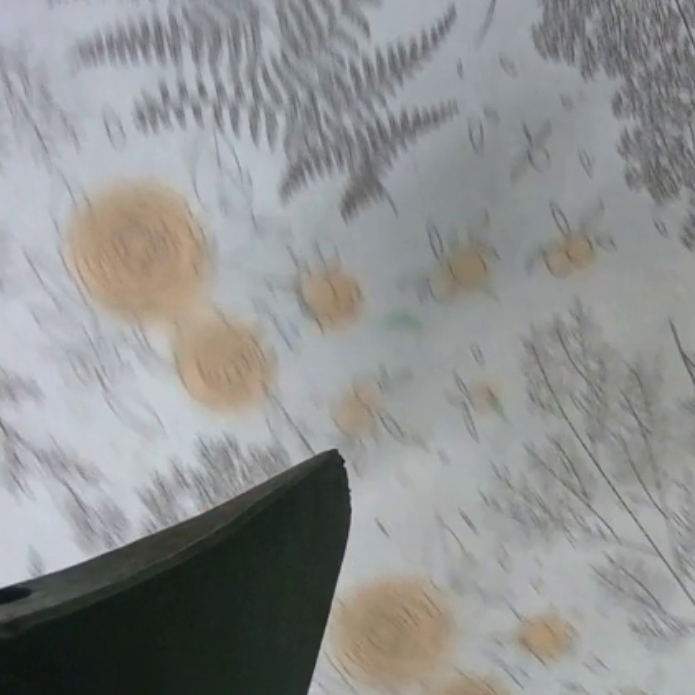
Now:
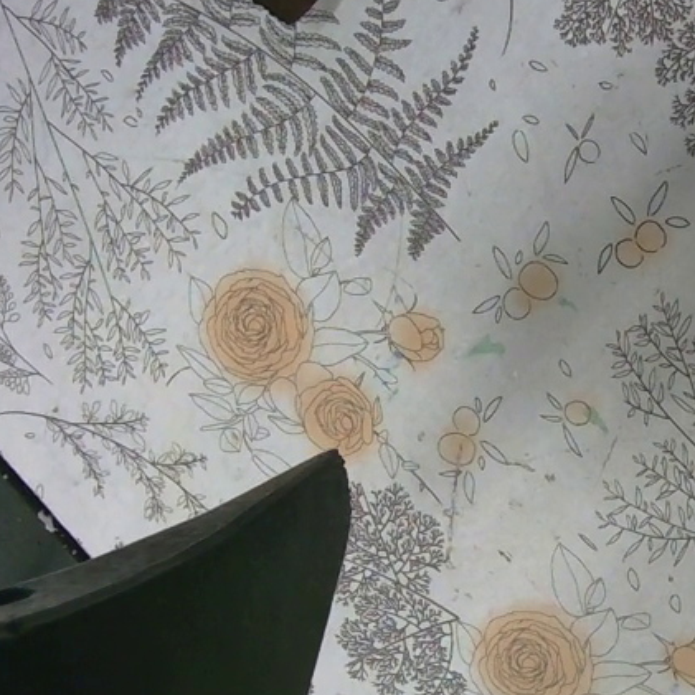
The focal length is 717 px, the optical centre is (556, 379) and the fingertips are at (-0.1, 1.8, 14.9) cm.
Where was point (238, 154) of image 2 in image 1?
[156, 60]
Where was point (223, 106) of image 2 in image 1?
[146, 0]
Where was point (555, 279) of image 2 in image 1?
[484, 270]
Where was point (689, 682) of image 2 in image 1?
[537, 657]
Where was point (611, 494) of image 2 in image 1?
[499, 480]
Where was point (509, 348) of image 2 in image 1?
[427, 327]
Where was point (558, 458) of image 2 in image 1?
[455, 439]
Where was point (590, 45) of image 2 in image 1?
[560, 62]
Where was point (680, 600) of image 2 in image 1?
[544, 582]
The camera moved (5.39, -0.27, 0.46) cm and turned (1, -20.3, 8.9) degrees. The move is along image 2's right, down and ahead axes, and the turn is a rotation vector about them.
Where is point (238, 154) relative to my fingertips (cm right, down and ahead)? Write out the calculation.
Match in image 1: (156, 60)
Lens distortion: small
Corrected for the turn = (156, 60) rotated by (-1, 20.3, -8.9) degrees = (409, 152)
Parallax in x = 409 − 238 = 171 px
Pixels from centre = 409 − 556 = -147 px
Depth = (focal length × move right − pixels from centre × move ahead) / parallax = (717 × 5.39 − (-147) × 0.46) / 171 = (3864.63 − (-67.62)) / 171 = 3932.25 / 171 = 23.0 cm
Right of the camera = (x − centre x) × depth / focal length = (238 − 556) × 23.0 / 717 = -10.2 cm
Down from the camera = (y − centre y) × depth / focal length = (154 − 379) × 23.0 / 717 = -7.2 cm
From the fingertips = (right, down, depth) − fingertips = (-10.2, -7.2, 23.0) − (-0.1, 1.8, 14.9) = (-10.1, -9.0, 8.1) cm
Between the fingers? no
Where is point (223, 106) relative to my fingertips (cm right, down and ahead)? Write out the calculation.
Match in image 1: (146, 0)
Lens distortion: small
Corrected for the turn = (146, 0) rotated by (-1, 20.3, -8.9) degrees = (394, 104)
Parallax in x = 394 − 223 = 171 px
Pixels from centre = 394 − 556 = -162 px
Depth = (focal length × move right − pixels from centre × move ahead) / parallax = (717 × 5.39 − (-162) × 0.46) / 171 = (3864.63 − (-74.52)) / 171 = 3939.15 / 171 = 23.0 cm
Right of the camera ≈ -10.8 cm
Down from the camera ≈ -8.9 cm
From the fingertips = (right, down, depth) − fingertips = (-10.8, -8.9, 23.0) − (-0.1, 1.8, 14.9) = (-10.7, -10.7, 8.1) cm
Between the fingers? no
